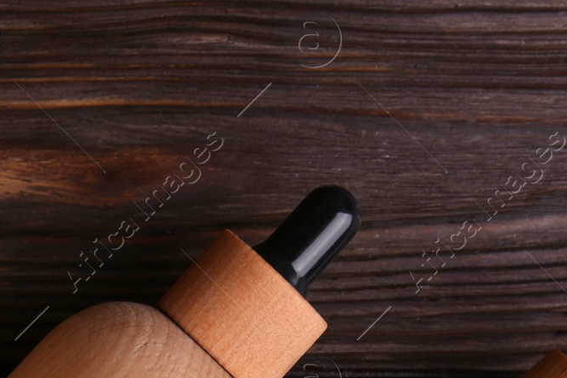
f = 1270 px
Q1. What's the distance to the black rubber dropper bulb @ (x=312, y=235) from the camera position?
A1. About 28.1 centimetres.

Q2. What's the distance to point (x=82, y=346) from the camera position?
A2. About 28.2 centimetres.

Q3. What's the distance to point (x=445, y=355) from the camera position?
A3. About 31.7 centimetres.

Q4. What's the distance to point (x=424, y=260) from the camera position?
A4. About 31.7 centimetres.

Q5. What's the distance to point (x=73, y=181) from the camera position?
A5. About 31.6 centimetres.

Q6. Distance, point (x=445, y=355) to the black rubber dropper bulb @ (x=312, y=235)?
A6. I'd say 6.1 centimetres.

